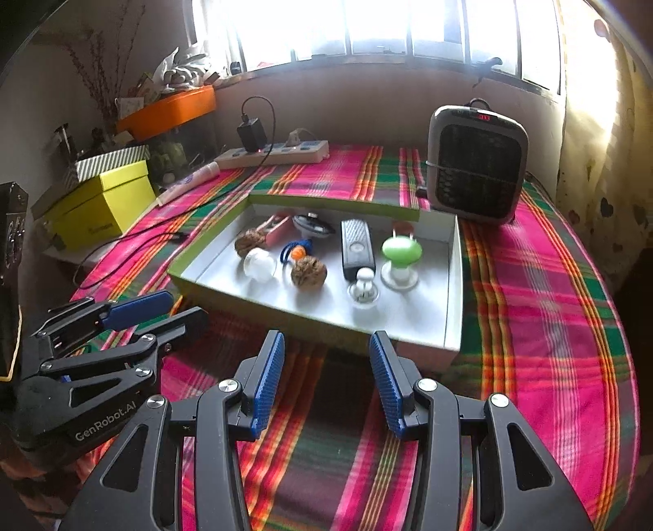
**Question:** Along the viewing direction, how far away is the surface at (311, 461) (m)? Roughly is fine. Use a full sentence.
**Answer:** The surface at (311, 461) lies at roughly 0.12 m from the camera.

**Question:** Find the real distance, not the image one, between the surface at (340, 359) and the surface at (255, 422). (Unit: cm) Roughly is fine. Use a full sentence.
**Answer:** The surface at (340, 359) and the surface at (255, 422) sit about 10 cm from each other.

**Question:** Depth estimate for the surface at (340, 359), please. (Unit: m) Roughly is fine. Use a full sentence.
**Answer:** From the lens, the surface at (340, 359) is about 0.17 m away.

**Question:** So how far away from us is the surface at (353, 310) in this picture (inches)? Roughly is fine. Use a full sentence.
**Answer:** In this image, the depth of the surface at (353, 310) is roughly 8 in.

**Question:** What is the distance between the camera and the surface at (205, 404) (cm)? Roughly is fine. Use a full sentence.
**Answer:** The surface at (205, 404) has a depth from the camera of 7 cm.

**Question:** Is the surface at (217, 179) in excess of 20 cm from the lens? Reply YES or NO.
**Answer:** YES

